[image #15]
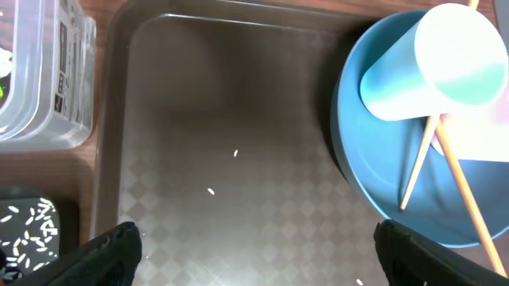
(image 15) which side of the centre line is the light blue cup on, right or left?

right

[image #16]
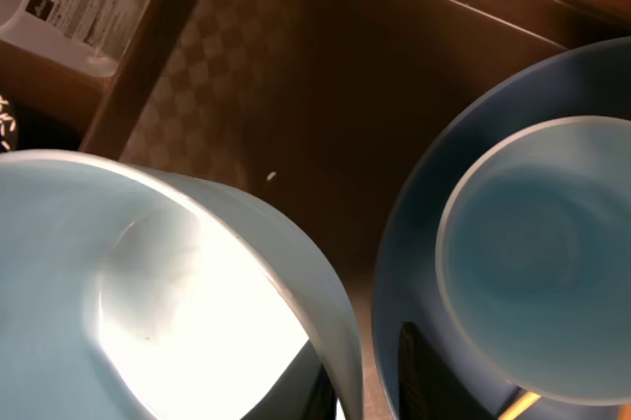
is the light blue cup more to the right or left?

right

